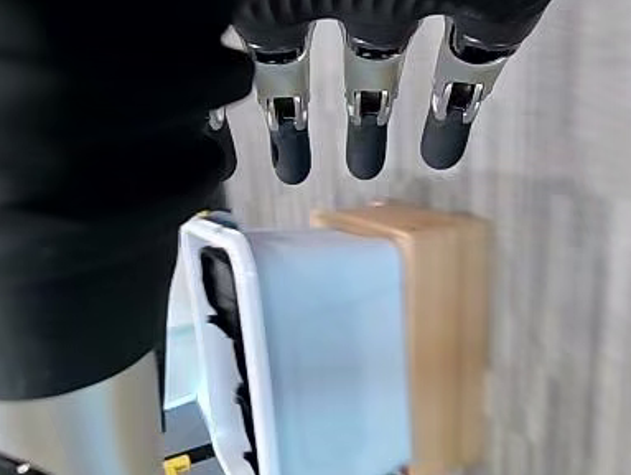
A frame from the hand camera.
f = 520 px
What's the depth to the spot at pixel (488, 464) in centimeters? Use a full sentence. The spot at pixel (488, 464) lies at roughly 74.0 cm from the camera.
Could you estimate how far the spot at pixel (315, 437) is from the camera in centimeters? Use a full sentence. Relative to the camera, the spot at pixel (315, 437) sits at a depth of 59.6 cm.
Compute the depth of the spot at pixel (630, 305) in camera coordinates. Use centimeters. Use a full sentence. The picture puts the spot at pixel (630, 305) at a depth of 51.1 cm.
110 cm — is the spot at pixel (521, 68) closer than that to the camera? yes
